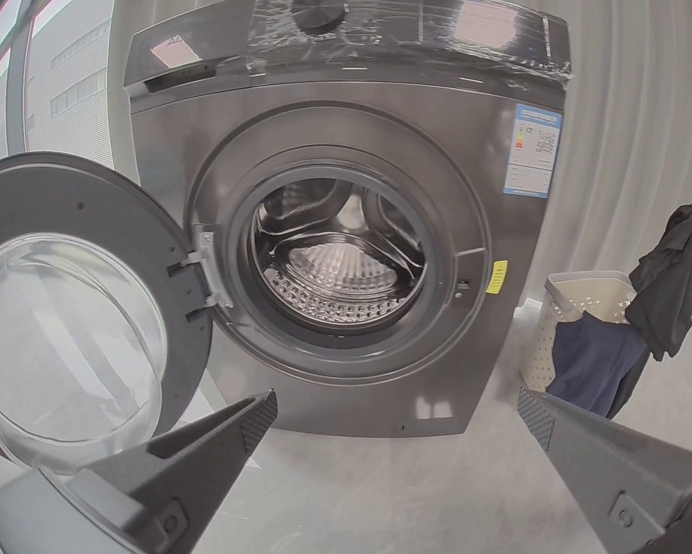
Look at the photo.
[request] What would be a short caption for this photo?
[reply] Robot gripper facing a front-loading washing machine
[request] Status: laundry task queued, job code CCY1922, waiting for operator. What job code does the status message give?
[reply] CCY1922
[request] How far does the spot at (243, 117) lie from the point of view of this shot? Use a full sentence.
[reply] The camera is separated from the spot at (243, 117) by 27.1 cm.
[request] Judging from the image, how far is the spot at (471, 39) from the drum at (337, 255)? Use a full sentence.
[reply] The direct distance between the spot at (471, 39) and the drum at (337, 255) works out to 54.7 cm.
[request] From the camera, how far is the drum at (337, 255)? Use a full sentence.
[reply] Along the camera's viewing axis, the drum at (337, 255) is 67.7 cm out.
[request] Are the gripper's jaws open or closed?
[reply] The gripper is open, with its two jaws spread wide apart.
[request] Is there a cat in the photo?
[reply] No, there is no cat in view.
